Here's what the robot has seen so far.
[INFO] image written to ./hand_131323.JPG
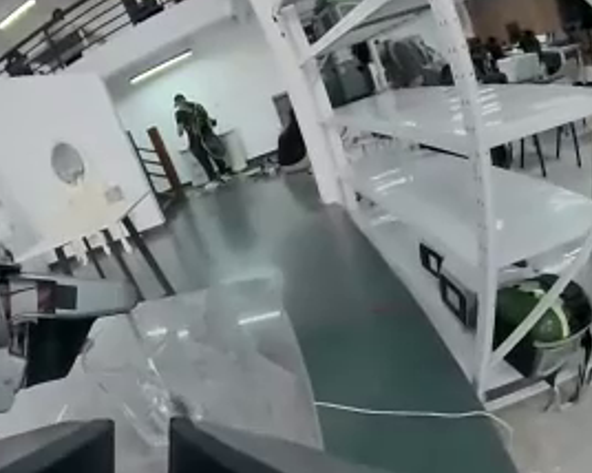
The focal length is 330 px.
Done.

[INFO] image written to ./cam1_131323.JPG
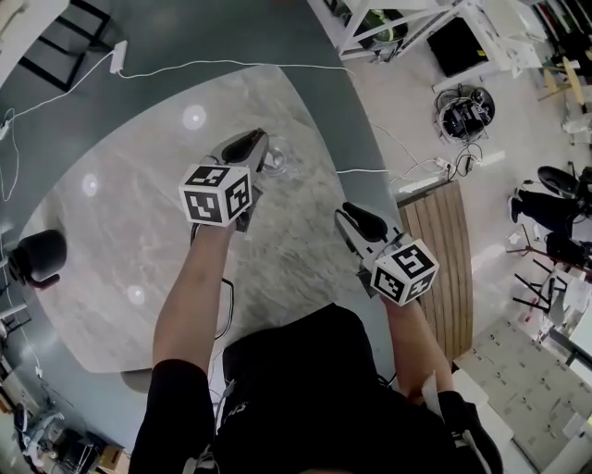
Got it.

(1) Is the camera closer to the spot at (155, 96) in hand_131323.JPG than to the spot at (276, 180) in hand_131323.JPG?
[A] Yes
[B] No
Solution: [B] No
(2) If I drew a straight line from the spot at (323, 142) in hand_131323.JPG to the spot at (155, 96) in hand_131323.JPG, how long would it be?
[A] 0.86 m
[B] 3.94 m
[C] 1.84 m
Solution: [B] 3.94 m
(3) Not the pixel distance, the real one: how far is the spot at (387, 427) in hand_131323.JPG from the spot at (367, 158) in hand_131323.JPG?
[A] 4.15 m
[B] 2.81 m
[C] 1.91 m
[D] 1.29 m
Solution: [C] 1.91 m
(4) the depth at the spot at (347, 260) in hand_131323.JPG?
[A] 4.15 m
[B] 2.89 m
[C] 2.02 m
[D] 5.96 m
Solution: [C] 2.02 m
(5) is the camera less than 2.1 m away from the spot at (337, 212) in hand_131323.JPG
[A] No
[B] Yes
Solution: [A] No
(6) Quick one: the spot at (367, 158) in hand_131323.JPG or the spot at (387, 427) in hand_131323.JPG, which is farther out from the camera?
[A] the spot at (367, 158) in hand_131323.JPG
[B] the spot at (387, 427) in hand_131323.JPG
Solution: [A] the spot at (367, 158) in hand_131323.JPG
